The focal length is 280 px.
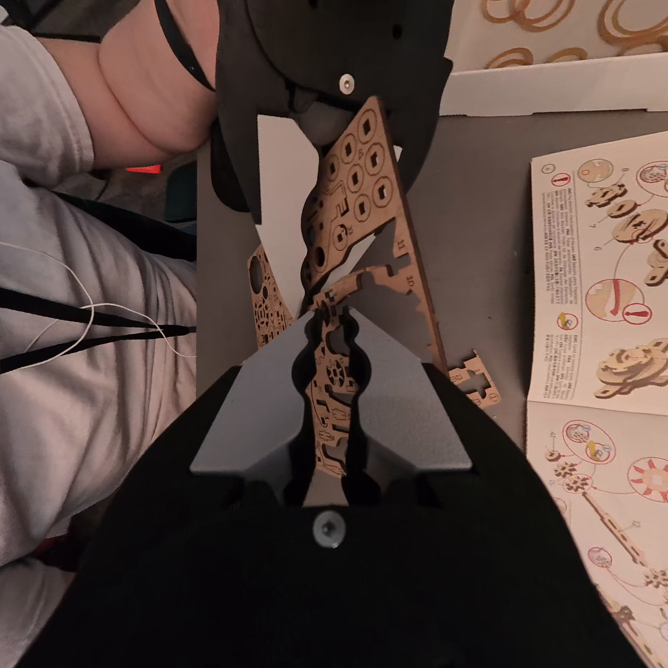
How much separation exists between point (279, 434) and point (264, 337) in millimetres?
151

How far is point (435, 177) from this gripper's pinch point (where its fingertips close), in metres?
0.129

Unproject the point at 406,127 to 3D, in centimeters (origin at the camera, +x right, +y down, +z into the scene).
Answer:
(3.1, -8.9, 12.0)

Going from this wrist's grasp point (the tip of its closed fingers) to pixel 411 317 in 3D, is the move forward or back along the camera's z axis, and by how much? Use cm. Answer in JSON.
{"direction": "forward", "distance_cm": 4.7}

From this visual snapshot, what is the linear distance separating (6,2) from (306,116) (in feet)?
6.455

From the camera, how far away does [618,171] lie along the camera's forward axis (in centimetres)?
15.2

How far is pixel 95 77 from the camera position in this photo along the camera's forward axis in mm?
255

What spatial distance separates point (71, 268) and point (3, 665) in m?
0.290

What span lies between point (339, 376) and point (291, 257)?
0.068m

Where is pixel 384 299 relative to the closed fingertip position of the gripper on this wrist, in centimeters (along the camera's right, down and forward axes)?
(3.9, -1.3, 5.6)

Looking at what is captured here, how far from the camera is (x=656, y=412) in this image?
0.143 m

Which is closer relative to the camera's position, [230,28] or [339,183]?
[230,28]

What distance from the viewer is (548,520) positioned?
55 mm

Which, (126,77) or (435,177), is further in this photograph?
(126,77)

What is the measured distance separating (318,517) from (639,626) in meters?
0.215

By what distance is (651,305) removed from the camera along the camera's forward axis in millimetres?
135

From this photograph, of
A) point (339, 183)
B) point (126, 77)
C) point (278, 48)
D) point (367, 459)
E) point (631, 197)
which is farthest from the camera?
point (126, 77)

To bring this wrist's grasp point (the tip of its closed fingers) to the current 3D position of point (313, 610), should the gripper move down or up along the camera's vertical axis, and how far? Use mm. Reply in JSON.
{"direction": "down", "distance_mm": 54}

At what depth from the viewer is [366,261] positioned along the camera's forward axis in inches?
8.48

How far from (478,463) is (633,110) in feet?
0.722

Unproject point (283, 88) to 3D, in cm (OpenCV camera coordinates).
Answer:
(-1.8, -9.0, 10.3)

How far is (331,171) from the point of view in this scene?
4.98 inches

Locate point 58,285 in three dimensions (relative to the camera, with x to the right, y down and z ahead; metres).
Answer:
(-0.244, -0.043, 0.248)

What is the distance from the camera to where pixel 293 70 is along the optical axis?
98 millimetres

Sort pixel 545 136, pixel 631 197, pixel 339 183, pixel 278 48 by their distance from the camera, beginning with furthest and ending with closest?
pixel 545 136, pixel 631 197, pixel 339 183, pixel 278 48

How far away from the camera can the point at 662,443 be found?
141 millimetres

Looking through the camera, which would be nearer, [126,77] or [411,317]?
[411,317]
